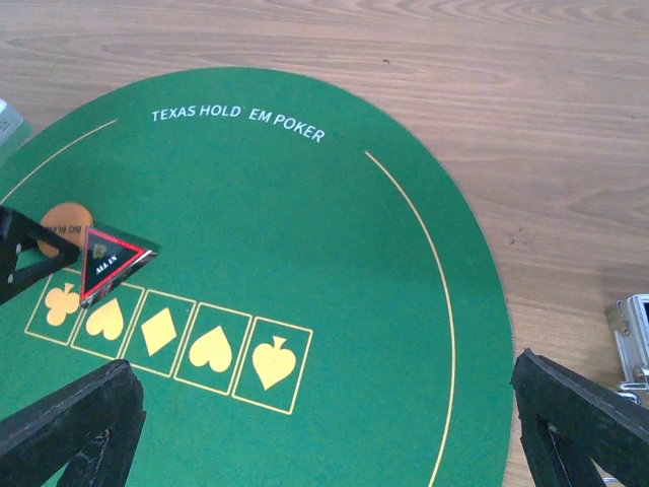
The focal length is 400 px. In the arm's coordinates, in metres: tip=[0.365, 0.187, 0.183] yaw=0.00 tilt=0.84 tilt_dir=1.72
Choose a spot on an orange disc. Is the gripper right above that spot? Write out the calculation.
Orange disc: pixel (68, 218)
Spot straight below the gripper: (373, 392)
Offset right in the image: about -0.250 m
Offset up in the image: about 0.141 m
Image right, in the arm's axes = (cos(yaw), sin(yaw)) = (cos(0.00), sin(0.00)) = (1.000, 0.000)
Image up, in the arm's axes = (-sin(yaw), cos(yaw)) = (0.000, 1.000)
Move = offset right * image right + offset up * image up = -0.250 * (1.000, 0.000) + 0.141 * (0.000, 1.000) = (-0.250, 0.141) m
Goal = tip + move = (0.365, 0.187) + (-0.250, 0.141) = (0.115, 0.328) m
Length of the move = sqrt((-0.250)^2 + 0.141^2) = 0.287 m
Lined up (within 0.02 m)? 0.287 >= 0.02, so no
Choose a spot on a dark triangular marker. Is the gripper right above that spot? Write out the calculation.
Dark triangular marker: pixel (112, 256)
Spot straight below the gripper: (373, 392)
Offset right in the image: about -0.195 m
Offset up in the image: about 0.101 m
Image right, in the arm's axes = (cos(yaw), sin(yaw)) = (cos(0.00), sin(0.00)) = (1.000, 0.000)
Image up, in the arm's axes = (-sin(yaw), cos(yaw)) = (0.000, 1.000)
Move = offset right * image right + offset up * image up = -0.195 * (1.000, 0.000) + 0.101 * (0.000, 1.000) = (-0.195, 0.101) m
Goal = tip + move = (0.365, 0.187) + (-0.195, 0.101) = (0.170, 0.288) m
Length of the move = sqrt((-0.195)^2 + 0.101^2) = 0.220 m
Lined up (within 0.02 m)? 0.220 >= 0.02, so no
